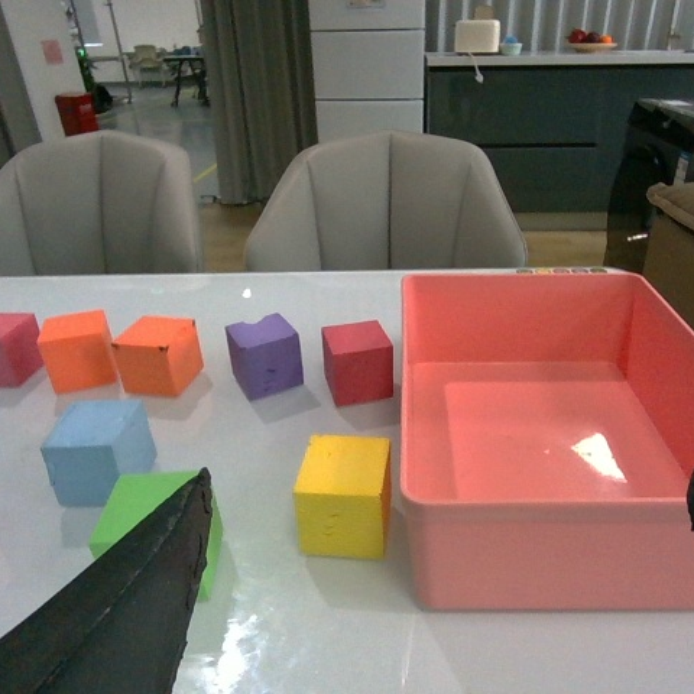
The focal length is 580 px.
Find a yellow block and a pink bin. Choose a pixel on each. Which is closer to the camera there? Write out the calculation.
Yellow block: pixel (343, 495), depth ≈ 37.8 cm
Pink bin: pixel (597, 557), depth ≈ 33.8 cm
Comparison: 33.8 < 37.8
Closer: pink bin
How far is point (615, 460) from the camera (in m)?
0.494
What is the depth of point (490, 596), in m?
0.361
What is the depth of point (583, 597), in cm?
36.1
